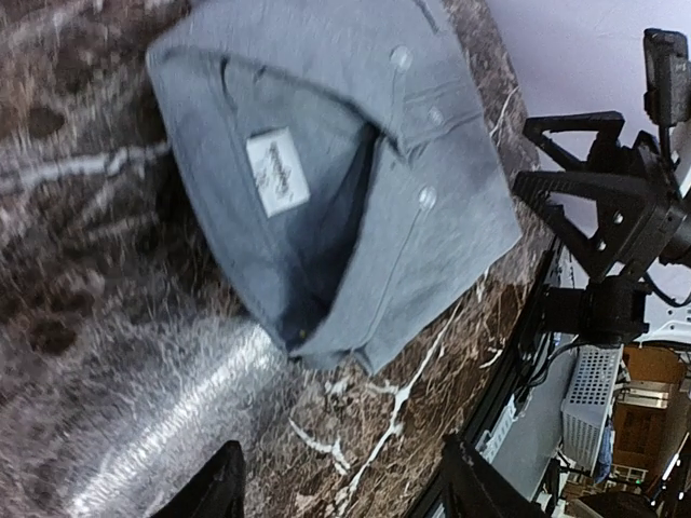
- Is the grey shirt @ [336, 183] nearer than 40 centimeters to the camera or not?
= yes
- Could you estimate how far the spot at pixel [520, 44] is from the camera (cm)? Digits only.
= 44.1
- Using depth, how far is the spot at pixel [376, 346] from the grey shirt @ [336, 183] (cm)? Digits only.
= 8.2
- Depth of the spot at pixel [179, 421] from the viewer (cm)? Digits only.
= 15.0
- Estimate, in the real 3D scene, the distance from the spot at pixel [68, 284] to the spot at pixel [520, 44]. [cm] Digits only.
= 59.8
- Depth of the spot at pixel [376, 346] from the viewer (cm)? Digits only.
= 18.1
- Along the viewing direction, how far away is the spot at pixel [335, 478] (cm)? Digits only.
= 21.6
